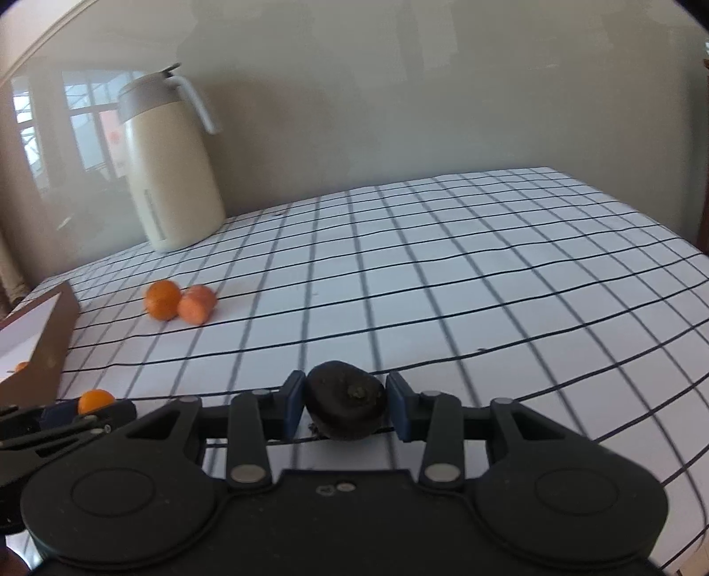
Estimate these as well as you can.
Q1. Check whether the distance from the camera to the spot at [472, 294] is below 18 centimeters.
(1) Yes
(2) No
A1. (2) No

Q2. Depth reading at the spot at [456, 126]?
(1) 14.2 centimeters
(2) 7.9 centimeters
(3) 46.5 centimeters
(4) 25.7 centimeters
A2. (3) 46.5 centimeters

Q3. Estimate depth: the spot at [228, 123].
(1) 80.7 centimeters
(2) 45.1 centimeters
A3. (2) 45.1 centimeters

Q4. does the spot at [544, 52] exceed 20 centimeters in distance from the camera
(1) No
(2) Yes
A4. (2) Yes

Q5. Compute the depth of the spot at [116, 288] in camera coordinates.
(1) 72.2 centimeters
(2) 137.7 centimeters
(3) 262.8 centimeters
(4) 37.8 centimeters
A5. (4) 37.8 centimeters

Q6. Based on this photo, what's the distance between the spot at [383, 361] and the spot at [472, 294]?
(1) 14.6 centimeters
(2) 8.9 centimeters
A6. (2) 8.9 centimeters

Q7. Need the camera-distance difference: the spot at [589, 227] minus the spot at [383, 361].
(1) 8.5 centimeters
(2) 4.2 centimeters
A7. (1) 8.5 centimeters

